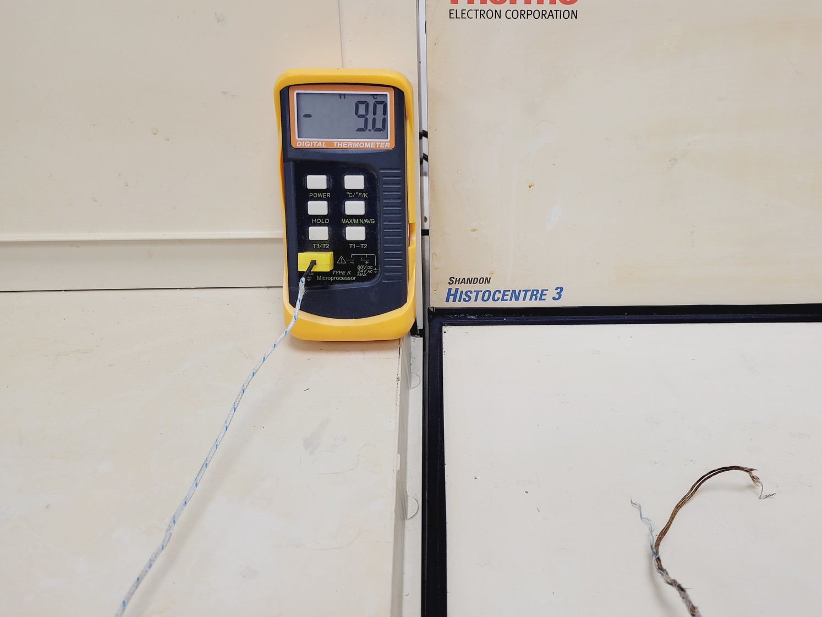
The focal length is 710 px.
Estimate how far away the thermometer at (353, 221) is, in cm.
40.0
